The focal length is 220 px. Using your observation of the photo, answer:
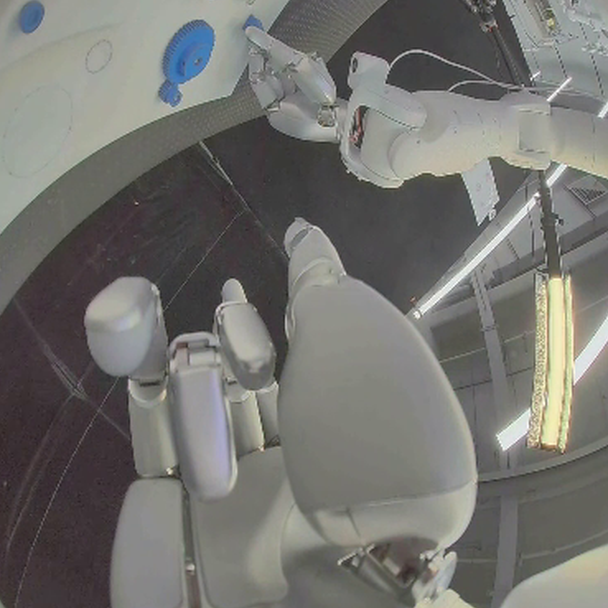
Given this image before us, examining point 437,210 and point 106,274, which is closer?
point 106,274

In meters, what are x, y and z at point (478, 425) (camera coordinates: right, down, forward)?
(2.164, 1.189, 2.087)

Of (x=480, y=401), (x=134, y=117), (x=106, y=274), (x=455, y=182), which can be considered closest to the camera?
(x=134, y=117)

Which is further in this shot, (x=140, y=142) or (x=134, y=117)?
(x=140, y=142)

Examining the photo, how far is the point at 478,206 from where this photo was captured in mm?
989

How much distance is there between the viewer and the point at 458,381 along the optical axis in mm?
2461

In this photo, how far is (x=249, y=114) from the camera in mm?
461

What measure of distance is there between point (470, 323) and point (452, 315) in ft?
1.047

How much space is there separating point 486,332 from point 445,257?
163.5cm

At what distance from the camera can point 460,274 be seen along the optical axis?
223.2 centimetres

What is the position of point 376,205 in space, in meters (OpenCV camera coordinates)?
(0.361, -0.397, 1.042)

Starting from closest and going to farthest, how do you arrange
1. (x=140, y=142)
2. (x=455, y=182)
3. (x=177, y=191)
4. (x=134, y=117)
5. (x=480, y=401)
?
(x=134, y=117) → (x=140, y=142) → (x=177, y=191) → (x=455, y=182) → (x=480, y=401)

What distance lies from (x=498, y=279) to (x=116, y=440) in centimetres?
394.1

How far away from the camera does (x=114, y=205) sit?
1.876ft

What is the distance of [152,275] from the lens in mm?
676

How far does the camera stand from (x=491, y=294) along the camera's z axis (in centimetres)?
242.7

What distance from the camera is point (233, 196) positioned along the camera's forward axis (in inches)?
37.58

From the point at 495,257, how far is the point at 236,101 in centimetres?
357.7

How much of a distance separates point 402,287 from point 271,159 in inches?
36.13

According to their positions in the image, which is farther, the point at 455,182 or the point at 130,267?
the point at 455,182

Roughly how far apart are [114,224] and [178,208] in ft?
0.839

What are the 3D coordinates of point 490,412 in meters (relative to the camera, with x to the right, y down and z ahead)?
(2.278, 1.043, 2.025)

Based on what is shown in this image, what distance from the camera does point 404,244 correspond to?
3.718 ft
